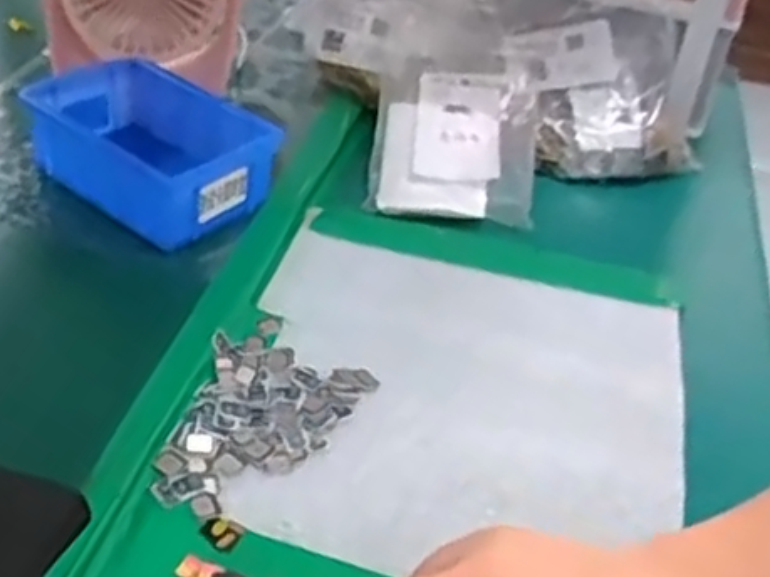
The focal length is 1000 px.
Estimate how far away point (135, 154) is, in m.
0.61
